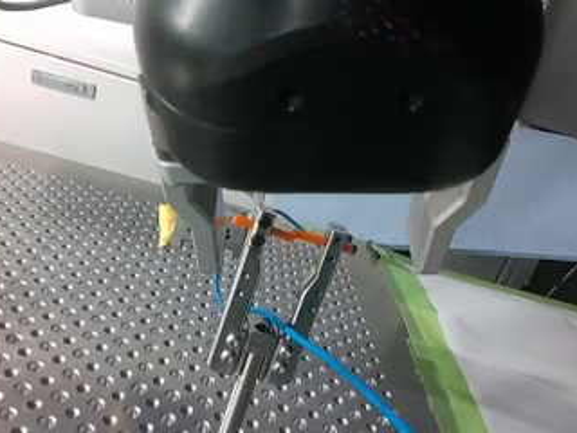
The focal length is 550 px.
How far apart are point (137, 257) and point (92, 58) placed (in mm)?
681

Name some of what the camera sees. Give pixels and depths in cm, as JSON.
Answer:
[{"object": "clip", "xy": [244, 298], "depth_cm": 18.5}]

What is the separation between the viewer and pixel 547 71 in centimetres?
119.1

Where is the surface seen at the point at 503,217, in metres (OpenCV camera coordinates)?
(0.298, 0.002, 0.765)

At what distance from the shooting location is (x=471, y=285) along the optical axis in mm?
661

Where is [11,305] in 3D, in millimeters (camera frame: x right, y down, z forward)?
(-180, 58, 353)

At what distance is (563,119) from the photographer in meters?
1.160

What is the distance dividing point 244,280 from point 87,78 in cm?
95.8

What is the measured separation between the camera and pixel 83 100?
1037 mm

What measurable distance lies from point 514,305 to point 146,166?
0.731 m

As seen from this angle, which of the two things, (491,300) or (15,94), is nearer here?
(491,300)

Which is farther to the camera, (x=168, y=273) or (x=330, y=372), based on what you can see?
(x=168, y=273)

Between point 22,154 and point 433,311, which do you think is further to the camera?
point 22,154

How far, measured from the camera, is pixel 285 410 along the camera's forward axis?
344 mm

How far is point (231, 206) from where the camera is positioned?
2.168ft

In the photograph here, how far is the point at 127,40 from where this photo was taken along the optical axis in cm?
101.7

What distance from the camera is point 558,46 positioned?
1.162 m

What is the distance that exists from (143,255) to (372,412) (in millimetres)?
235
